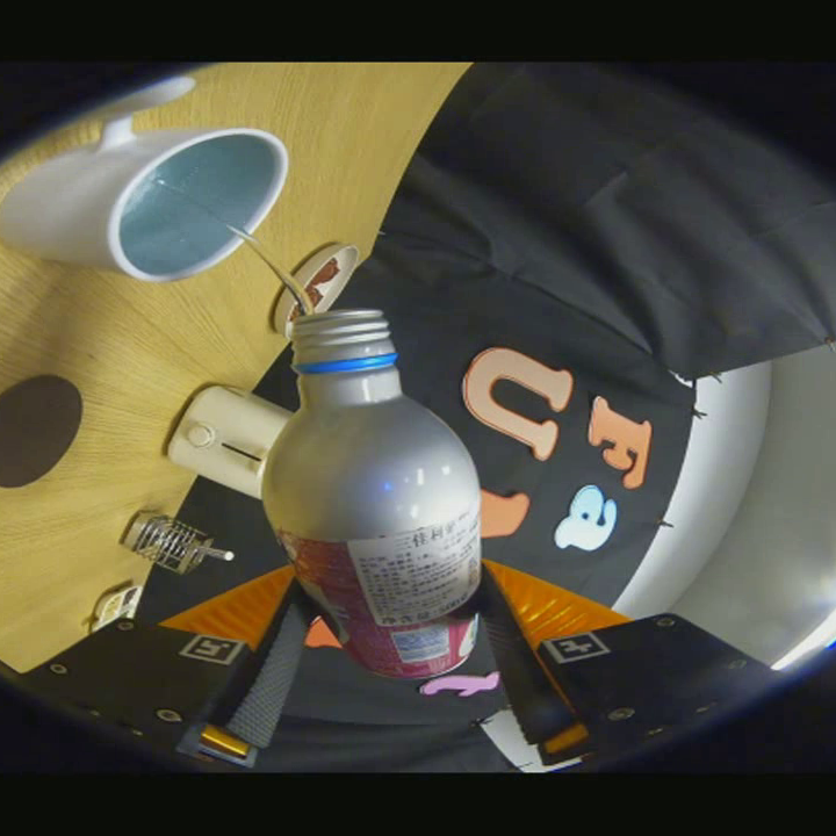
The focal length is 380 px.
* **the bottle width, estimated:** 6 centimeters.
